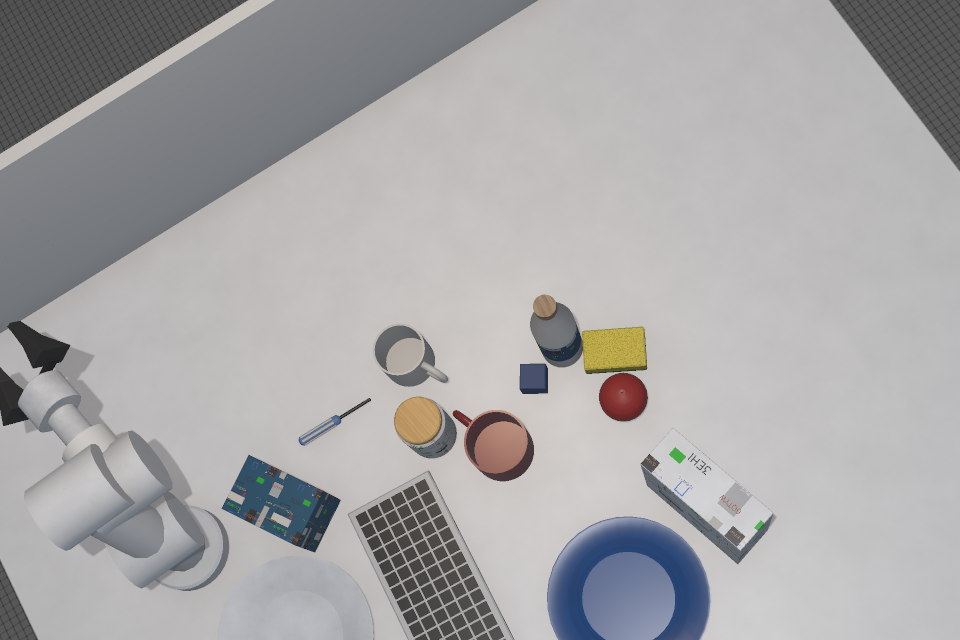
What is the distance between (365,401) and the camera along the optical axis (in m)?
2.09

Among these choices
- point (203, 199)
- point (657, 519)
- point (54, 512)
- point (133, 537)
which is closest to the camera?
point (54, 512)

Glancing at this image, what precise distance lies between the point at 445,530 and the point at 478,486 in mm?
78

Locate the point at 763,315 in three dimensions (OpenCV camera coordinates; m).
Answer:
(0.398, -0.006, 2.044)

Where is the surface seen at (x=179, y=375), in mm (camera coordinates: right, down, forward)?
(-445, 82, 2156)

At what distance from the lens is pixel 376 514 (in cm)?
204.1

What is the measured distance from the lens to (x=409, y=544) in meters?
2.02

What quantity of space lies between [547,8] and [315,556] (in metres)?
0.89

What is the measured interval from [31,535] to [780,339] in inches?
44.01

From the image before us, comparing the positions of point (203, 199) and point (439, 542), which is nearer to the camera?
point (439, 542)

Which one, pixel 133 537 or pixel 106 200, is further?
pixel 106 200

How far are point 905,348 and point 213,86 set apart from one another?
1.00 metres

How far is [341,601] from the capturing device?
6.649 ft

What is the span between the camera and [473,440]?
6.690 ft

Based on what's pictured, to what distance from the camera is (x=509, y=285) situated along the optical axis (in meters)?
2.11

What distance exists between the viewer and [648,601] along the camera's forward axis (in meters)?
1.97

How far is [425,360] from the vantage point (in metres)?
2.04
